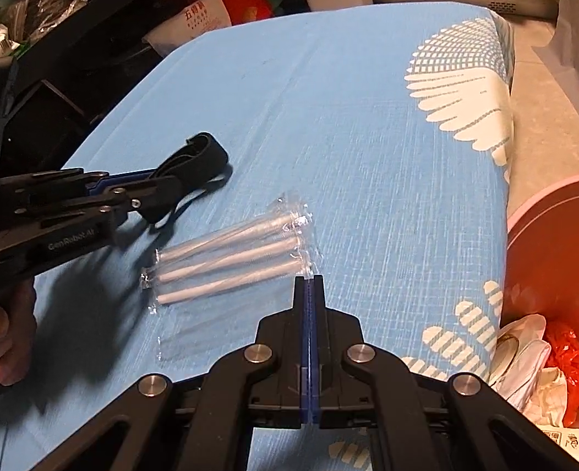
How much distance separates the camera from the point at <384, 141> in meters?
About 0.204 m.
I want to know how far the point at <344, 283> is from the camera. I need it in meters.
About 0.161 m.
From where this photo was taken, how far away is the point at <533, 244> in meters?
Somewhere near 0.200 m.
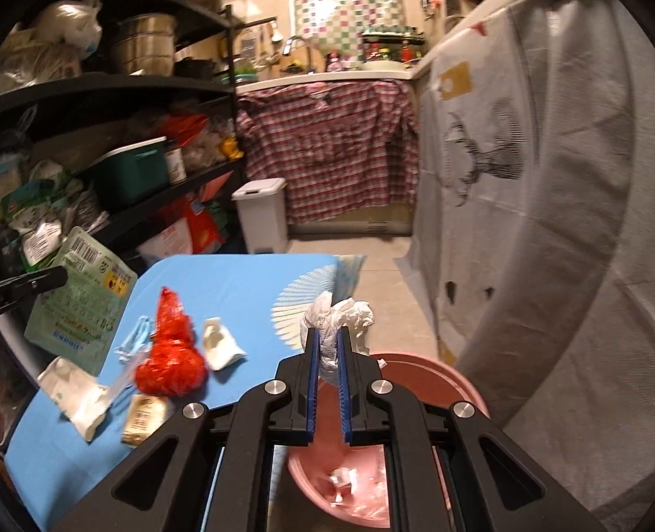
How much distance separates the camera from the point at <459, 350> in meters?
About 0.529 m.
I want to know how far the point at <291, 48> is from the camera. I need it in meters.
About 1.176 m.
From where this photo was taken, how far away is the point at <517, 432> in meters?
Somewhere near 0.235 m.
